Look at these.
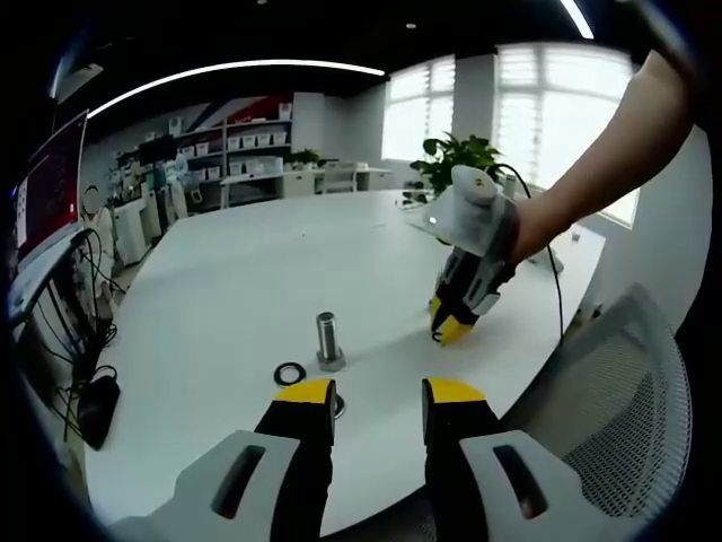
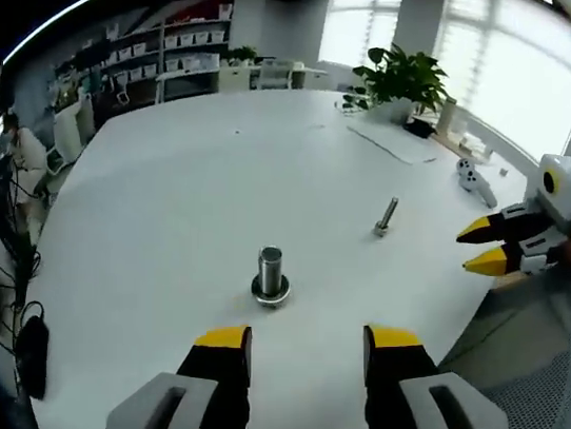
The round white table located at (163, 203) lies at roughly 0.309 m from the camera.
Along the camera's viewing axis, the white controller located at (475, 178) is 0.435 m out.
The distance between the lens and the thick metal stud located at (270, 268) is 0.171 m.
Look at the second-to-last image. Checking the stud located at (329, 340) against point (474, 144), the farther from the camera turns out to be point (474, 144).
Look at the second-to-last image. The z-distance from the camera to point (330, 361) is 0.242 m.
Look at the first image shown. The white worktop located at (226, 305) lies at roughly 0.329 m from the camera.
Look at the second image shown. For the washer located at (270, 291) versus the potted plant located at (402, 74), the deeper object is the potted plant.
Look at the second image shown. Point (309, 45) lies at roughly 3.602 m from the camera.
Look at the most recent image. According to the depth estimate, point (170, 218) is 0.286 m from the camera.
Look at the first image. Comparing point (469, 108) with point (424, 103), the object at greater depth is point (424, 103).
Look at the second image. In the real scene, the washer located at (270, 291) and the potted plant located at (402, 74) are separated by 0.950 m, point to point.
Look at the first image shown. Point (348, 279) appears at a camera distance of 0.426 m.
